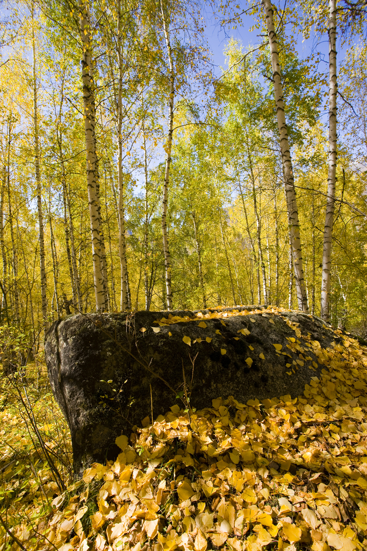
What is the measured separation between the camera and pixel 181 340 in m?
2.10

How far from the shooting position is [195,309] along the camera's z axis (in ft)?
35.0

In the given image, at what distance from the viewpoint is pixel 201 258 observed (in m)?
11.7

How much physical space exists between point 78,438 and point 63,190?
861 cm

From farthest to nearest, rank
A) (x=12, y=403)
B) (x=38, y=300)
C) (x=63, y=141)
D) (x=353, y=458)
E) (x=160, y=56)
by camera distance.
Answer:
(x=38, y=300) > (x=63, y=141) > (x=160, y=56) > (x=12, y=403) > (x=353, y=458)

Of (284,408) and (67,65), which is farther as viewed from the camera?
(67,65)

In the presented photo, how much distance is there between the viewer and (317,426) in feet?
6.12

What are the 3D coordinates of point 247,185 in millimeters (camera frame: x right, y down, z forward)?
(2789, -3893, 9281)

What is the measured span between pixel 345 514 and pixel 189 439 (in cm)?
96

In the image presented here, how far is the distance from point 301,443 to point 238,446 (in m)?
0.54

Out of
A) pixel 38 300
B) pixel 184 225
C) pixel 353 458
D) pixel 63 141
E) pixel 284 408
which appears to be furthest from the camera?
pixel 38 300

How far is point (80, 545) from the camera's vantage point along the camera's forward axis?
1164 mm

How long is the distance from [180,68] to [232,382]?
7.75m

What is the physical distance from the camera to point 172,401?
6.27 ft

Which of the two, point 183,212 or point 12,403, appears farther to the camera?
point 183,212

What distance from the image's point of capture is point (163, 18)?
19.2 ft

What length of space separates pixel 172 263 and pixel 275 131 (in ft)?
22.4

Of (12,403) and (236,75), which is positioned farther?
(236,75)

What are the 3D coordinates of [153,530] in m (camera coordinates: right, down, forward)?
(-0.16, 1.39, 1.17)

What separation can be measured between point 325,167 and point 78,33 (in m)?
10.4

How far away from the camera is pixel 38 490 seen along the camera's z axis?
1.69 m

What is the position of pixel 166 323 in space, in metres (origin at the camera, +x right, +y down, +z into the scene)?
(-0.18, 0.51, 2.27)

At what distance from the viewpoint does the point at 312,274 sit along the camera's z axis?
11602 mm
